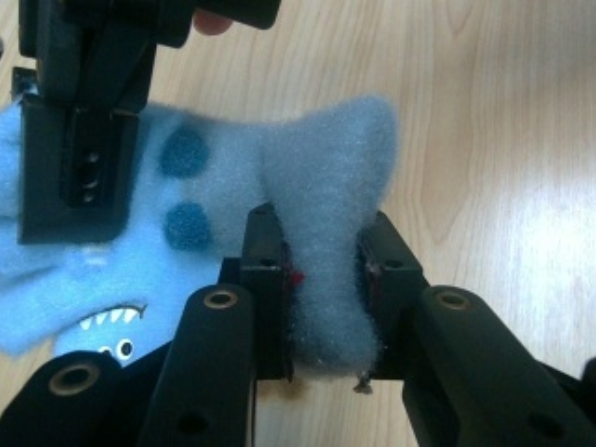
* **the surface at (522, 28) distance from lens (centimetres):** 23
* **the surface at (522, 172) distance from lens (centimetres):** 21
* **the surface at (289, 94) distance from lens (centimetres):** 25
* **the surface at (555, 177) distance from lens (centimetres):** 20
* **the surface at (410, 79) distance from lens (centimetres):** 24
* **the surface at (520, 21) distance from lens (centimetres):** 23
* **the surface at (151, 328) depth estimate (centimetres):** 10
